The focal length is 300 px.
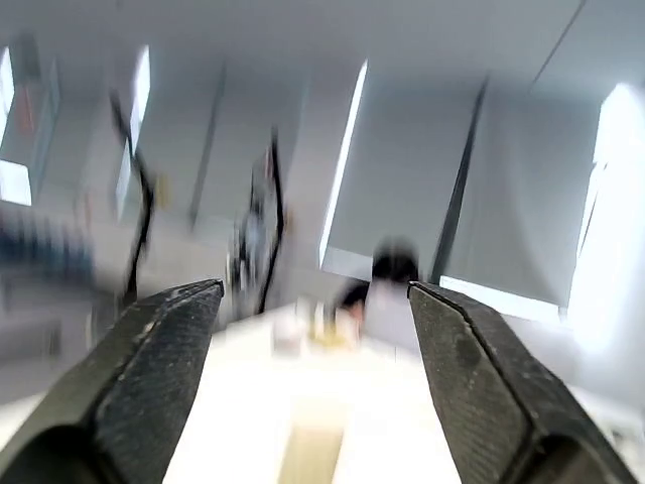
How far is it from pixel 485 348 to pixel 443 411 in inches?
0.97

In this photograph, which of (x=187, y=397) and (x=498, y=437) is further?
(x=187, y=397)

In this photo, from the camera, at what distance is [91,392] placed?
1.95 inches

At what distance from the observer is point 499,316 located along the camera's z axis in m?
0.073

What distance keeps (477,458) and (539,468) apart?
1.4 centimetres

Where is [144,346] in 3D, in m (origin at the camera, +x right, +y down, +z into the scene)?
(-0.035, 0.016, 0.060)

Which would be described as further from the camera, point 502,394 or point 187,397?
point 187,397

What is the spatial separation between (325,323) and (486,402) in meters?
0.951

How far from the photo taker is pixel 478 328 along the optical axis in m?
0.067

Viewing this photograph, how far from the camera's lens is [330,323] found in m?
1.008

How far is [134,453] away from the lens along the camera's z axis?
0.056m

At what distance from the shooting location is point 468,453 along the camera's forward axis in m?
0.065

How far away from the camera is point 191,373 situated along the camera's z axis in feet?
0.258

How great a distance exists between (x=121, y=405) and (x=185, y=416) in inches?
1.05

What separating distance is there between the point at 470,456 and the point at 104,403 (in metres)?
0.070

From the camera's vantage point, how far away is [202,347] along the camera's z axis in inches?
3.31

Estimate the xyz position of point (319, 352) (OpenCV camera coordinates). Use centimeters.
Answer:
(-0.9, 24.6, 84.0)

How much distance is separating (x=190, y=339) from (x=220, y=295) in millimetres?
19

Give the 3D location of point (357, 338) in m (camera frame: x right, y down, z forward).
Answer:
(0.113, 0.251, 1.015)

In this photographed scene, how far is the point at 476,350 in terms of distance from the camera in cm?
6.3

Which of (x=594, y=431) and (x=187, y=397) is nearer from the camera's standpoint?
(x=594, y=431)
